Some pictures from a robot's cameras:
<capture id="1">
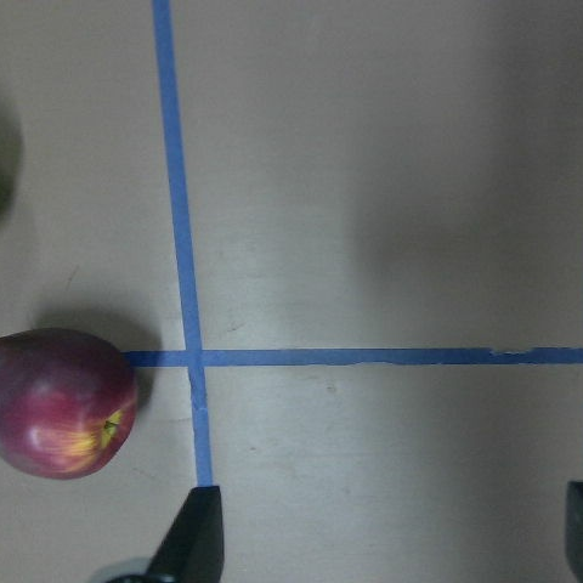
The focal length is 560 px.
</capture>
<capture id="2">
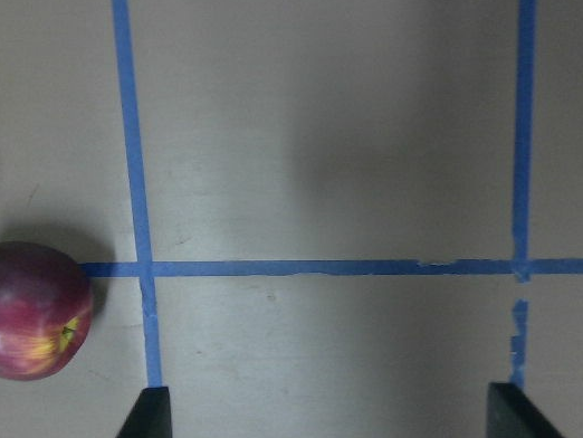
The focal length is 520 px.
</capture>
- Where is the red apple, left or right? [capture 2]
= left
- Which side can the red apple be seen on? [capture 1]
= left
